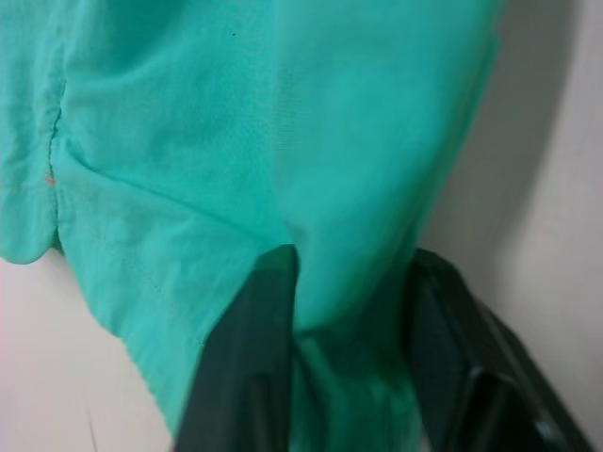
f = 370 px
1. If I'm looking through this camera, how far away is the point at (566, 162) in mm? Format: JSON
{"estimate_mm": 80}
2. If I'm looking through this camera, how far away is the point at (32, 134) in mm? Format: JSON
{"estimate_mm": 158}
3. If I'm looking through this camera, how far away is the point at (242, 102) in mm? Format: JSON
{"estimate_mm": 96}
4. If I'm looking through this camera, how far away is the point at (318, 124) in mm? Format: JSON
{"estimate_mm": 72}
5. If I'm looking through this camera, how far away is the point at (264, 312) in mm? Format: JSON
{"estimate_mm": 63}
